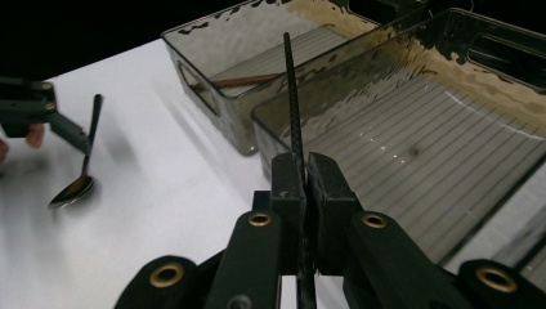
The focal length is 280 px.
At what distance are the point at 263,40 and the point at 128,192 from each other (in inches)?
10.43

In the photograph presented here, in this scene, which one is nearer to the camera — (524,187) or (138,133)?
(524,187)

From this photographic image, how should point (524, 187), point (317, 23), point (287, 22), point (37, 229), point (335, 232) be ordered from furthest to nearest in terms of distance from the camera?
point (317, 23) → point (287, 22) → point (37, 229) → point (524, 187) → point (335, 232)

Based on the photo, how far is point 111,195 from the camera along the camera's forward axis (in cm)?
26.9

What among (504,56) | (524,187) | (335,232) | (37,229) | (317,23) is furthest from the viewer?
(317,23)

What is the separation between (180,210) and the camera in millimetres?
251

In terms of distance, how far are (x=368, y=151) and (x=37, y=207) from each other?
32.4 cm

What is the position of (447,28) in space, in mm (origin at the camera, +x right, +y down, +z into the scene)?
(191, -137, 304)

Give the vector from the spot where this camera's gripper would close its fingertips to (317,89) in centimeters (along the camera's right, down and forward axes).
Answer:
(3.1, -6.4, 13.7)

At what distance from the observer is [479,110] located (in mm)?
296

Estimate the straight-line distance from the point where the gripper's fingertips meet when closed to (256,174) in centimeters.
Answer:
15.8

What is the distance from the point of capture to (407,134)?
284 millimetres

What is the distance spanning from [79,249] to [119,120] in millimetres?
161

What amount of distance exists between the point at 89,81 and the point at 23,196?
0.19 meters

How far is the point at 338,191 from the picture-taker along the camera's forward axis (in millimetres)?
74

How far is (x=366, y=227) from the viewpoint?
0.07 m

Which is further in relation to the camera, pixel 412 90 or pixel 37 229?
pixel 412 90

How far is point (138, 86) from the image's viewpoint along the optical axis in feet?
1.25

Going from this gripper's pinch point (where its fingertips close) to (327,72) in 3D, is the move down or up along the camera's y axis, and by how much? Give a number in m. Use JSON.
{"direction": "up", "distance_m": 0.078}

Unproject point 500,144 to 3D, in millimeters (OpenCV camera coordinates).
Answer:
(216, -9, 264)

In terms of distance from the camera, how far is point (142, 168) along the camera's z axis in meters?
0.29

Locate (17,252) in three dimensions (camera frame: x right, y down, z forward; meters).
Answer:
(-0.219, 0.085, 0.239)

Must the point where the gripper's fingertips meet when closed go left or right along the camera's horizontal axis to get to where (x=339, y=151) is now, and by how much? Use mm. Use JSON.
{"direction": "right", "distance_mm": 57}

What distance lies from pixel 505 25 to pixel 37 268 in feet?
1.54

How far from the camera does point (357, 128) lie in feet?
0.97

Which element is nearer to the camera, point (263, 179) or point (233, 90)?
point (263, 179)

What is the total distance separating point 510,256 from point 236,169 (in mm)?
227
